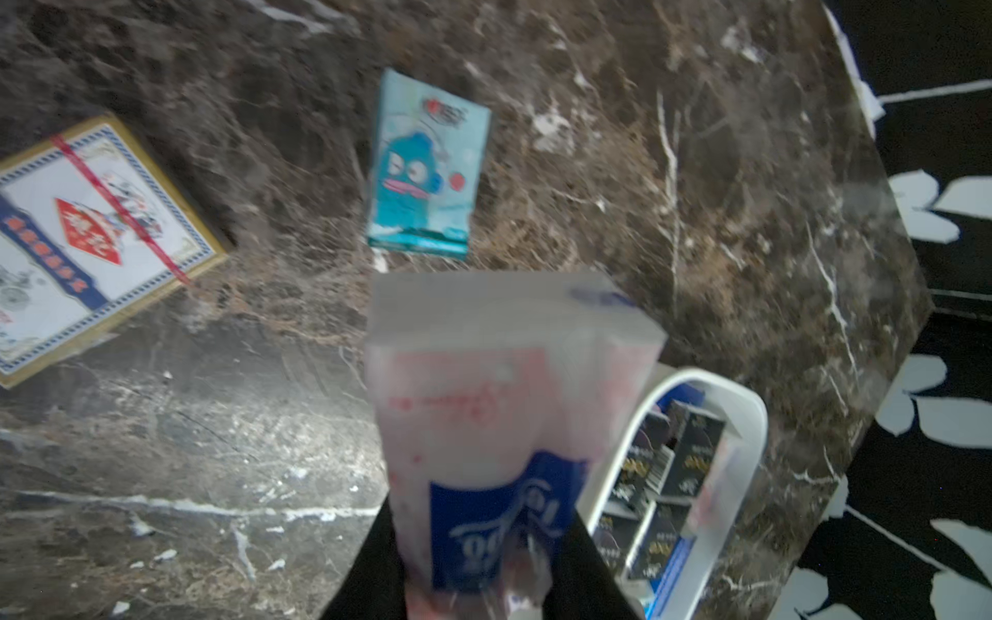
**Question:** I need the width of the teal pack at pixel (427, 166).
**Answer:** That'd be about 5.2 centimeters.

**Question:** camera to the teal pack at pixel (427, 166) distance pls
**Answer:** Depth: 16.5 centimeters.

